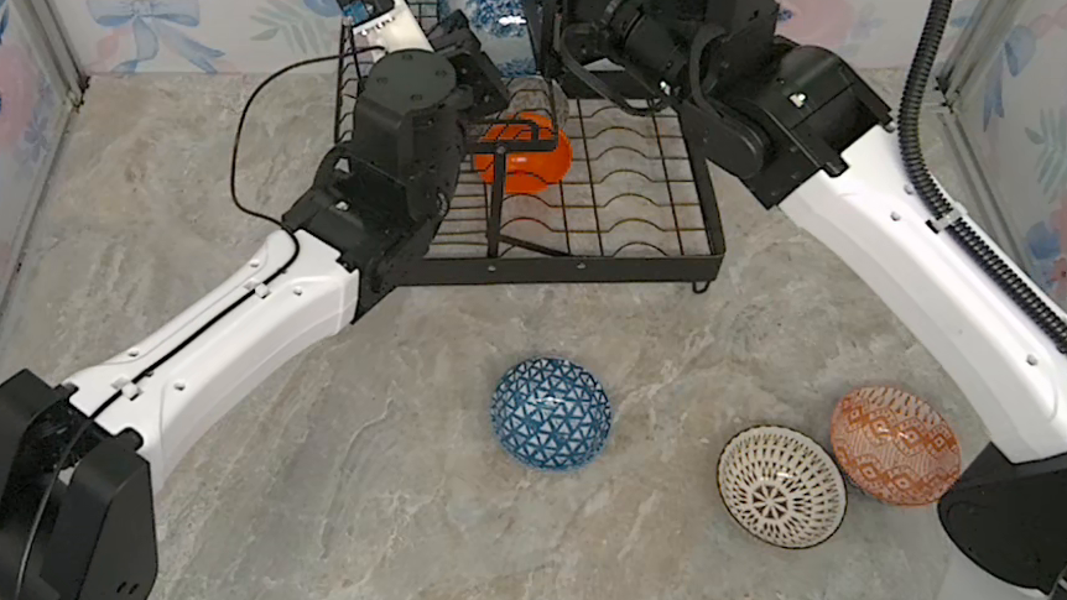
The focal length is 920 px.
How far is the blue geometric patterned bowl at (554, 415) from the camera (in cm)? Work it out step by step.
Real span: about 11.8 cm
Edge pixels: (493, 415), (614, 415)
Span in the image = 614 - 493 = 121 px
Distance = focal length * real span / span in the image = 920 * 11.8 / 121 = 89.7 cm
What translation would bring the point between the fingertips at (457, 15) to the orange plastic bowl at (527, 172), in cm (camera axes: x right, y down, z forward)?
8.1, 13.1, 30.4
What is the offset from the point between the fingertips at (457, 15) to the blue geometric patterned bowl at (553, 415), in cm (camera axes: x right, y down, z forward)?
9.6, 37.4, 14.2
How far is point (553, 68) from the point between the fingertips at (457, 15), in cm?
14.6
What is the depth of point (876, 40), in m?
1.211
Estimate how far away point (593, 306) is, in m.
1.016
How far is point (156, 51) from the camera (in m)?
1.231
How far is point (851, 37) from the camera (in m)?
1.208
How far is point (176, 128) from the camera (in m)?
1.178
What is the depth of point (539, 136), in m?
0.831
